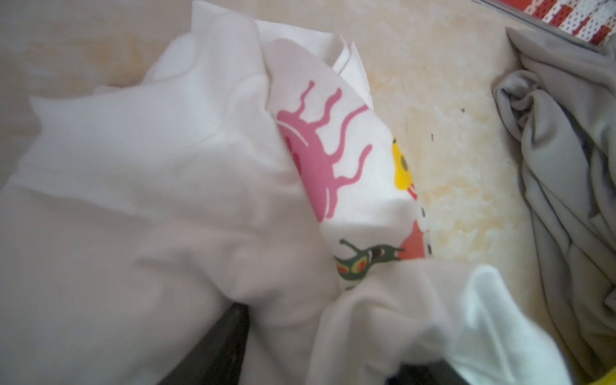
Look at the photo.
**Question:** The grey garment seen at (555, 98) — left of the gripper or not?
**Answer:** No

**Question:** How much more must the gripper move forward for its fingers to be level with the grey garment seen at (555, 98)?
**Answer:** 0.133 m forward.

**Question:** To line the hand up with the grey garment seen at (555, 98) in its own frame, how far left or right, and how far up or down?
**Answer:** 0.209 m right, then 0.071 m up.

